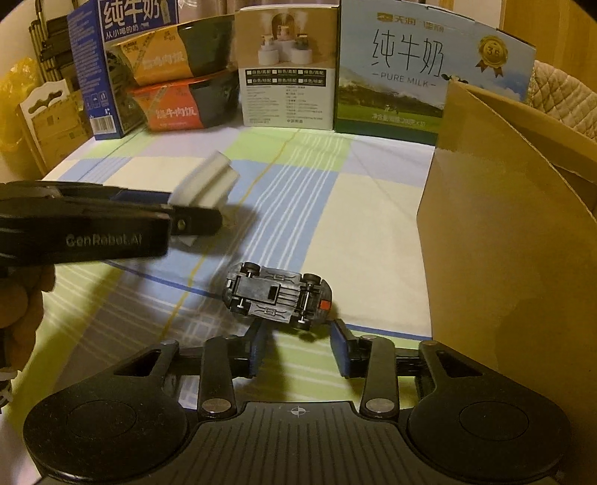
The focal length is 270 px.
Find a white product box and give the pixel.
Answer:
(287, 75)

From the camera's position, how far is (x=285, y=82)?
318 mm

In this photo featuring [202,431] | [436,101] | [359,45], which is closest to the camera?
[202,431]

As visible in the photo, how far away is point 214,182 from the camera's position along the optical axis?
191mm

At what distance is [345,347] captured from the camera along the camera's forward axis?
10.0 centimetres

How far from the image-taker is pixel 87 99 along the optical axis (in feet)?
1.119

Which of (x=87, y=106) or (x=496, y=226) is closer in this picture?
(x=496, y=226)

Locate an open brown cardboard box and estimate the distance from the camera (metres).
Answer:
[504, 224], 0.086 metres

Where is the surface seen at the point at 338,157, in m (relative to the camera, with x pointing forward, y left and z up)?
(0.309, -0.049, 0.118)

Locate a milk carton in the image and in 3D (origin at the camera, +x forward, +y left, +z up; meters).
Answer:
[410,75], at (0.274, -0.144, 0.229)

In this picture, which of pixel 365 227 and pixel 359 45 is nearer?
pixel 365 227

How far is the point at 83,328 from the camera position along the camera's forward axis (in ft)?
0.540

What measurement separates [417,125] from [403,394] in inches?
13.27

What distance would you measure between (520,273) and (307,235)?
6.55 inches

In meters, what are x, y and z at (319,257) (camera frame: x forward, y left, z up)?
(0.208, -0.017, 0.001)

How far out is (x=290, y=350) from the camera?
0.161 meters

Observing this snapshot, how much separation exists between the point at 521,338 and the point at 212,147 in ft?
1.204

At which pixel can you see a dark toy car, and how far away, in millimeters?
[276, 295], 138 millimeters

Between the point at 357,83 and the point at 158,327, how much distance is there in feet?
1.127

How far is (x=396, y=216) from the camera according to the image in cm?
23.8

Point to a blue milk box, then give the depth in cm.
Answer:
(97,75), 30.1 cm

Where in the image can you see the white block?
(211, 179)

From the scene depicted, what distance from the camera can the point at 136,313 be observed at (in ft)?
0.580
